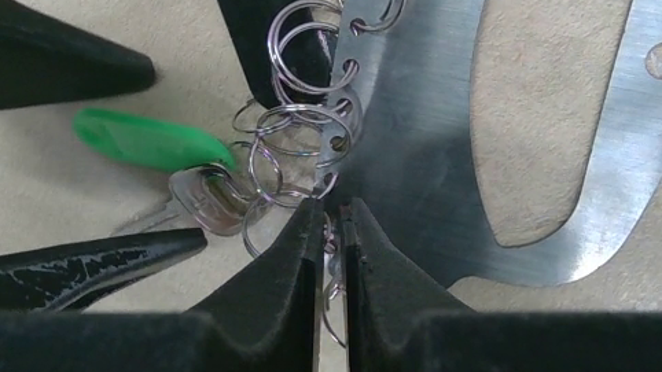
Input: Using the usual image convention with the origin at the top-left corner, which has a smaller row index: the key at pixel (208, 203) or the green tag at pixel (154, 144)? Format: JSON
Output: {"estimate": "the green tag"}
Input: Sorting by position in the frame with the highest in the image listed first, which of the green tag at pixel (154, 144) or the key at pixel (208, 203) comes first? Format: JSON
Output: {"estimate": "the green tag"}
